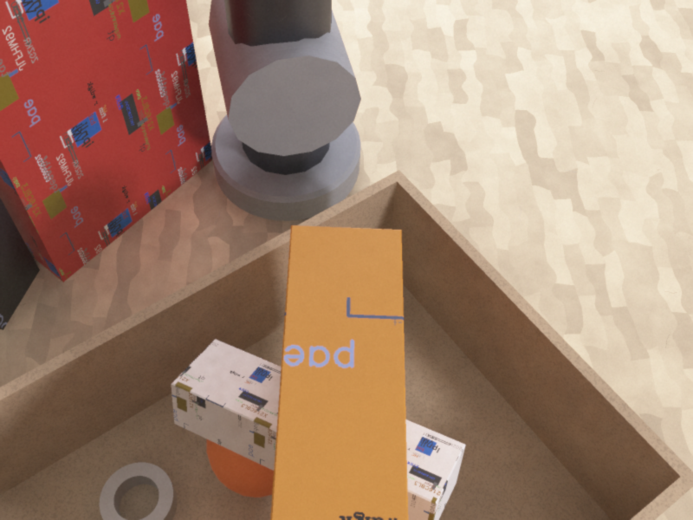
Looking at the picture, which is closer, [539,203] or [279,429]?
[279,429]

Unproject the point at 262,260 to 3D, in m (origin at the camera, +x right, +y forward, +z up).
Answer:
(-0.061, 0.557, 0.000)

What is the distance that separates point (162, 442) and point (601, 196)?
0.466m

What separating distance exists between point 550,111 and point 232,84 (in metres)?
0.374

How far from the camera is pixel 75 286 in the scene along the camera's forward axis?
0.673 meters

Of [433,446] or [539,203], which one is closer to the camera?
[433,446]

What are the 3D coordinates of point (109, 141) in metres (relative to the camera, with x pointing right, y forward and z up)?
(-0.192, 0.623, 0.096)

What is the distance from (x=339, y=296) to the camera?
0.407 m

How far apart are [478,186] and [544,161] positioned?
0.078 m

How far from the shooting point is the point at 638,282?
693mm

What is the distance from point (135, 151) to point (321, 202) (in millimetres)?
170

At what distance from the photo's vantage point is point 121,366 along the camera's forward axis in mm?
543

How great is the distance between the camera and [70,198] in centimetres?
62.3

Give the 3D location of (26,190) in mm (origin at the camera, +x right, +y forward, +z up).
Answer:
(-240, 578, 52)

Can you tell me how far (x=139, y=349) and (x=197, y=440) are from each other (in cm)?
9.8

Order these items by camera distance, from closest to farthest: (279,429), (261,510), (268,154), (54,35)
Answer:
1. (279,429)
2. (54,35)
3. (261,510)
4. (268,154)

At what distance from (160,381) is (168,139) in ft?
0.724

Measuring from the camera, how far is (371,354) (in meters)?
0.390

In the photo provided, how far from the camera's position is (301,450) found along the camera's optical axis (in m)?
0.362

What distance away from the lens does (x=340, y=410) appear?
1.224ft

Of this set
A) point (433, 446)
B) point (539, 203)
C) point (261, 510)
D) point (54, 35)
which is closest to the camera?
point (433, 446)

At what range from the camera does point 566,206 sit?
73.9 centimetres
